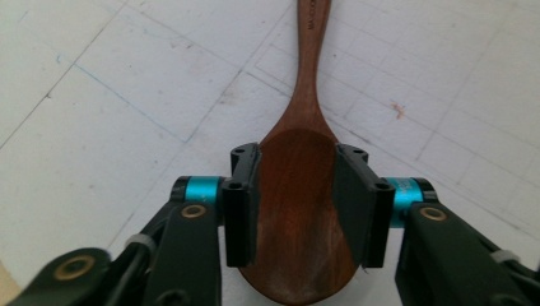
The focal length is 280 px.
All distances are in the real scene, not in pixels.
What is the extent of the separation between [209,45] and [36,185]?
15.8 cm

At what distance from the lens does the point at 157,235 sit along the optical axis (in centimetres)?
6.7

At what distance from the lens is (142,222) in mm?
172

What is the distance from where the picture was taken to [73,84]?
0.697ft

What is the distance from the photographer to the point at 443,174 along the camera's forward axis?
0.150m

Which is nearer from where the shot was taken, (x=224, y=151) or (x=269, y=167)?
(x=269, y=167)

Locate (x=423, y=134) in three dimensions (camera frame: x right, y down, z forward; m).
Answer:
(0.088, -0.011, 0.157)

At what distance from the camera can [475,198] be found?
144 mm

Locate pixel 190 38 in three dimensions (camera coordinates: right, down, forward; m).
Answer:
(-0.059, -0.085, 0.205)

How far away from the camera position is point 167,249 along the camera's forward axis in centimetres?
5.5

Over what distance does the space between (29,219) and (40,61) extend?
0.422ft

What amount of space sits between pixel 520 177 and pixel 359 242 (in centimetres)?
12.4

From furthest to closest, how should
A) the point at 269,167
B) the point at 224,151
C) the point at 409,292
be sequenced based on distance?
the point at 224,151, the point at 269,167, the point at 409,292

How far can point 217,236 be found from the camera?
0.198 ft

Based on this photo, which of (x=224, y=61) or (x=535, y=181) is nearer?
(x=535, y=181)

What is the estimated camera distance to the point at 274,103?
0.587ft

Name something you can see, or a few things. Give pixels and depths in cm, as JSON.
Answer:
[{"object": "mat", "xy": [129, 96], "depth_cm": 20.0}, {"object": "spoon", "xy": [303, 191], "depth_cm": 13.7}]
